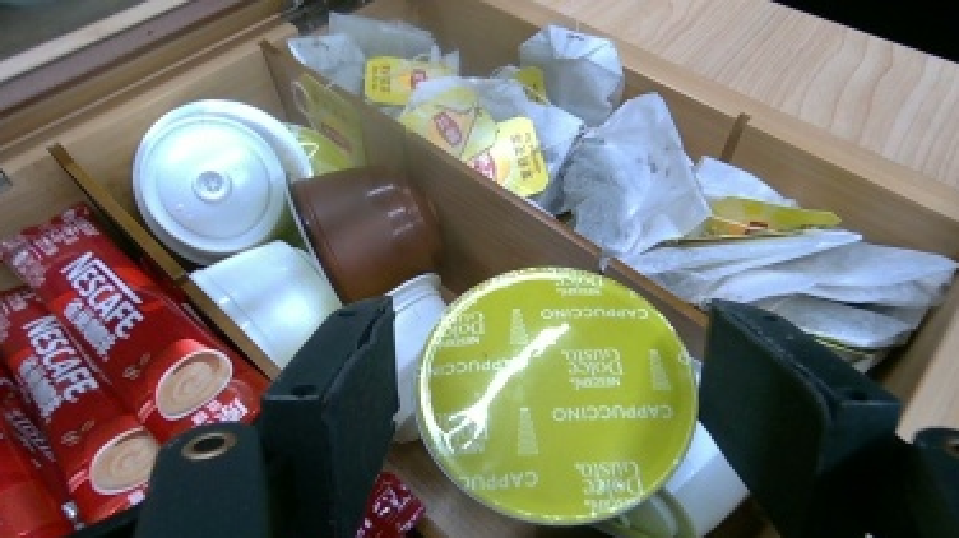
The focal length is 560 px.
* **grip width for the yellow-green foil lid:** 4.6 centimeters
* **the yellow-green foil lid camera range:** 9.1 centimeters
